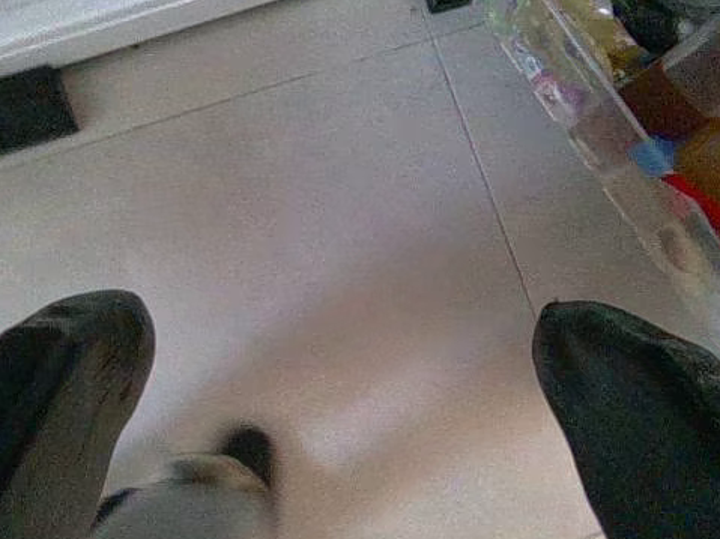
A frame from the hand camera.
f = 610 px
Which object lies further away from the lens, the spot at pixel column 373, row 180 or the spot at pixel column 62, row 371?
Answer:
The spot at pixel column 373, row 180, I'd say.
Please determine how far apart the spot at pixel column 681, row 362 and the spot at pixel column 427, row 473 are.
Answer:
23.8 in or so.
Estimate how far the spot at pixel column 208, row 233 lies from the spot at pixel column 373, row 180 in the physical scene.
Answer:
I'd say 7.5 in.
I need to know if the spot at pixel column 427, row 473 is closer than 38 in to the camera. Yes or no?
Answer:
Yes
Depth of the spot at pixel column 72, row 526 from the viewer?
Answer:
3.0 in or so.
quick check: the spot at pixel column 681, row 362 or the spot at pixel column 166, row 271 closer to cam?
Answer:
Pretty sure it's the spot at pixel column 681, row 362.
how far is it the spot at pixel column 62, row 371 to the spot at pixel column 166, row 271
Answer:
approx 24.1 in
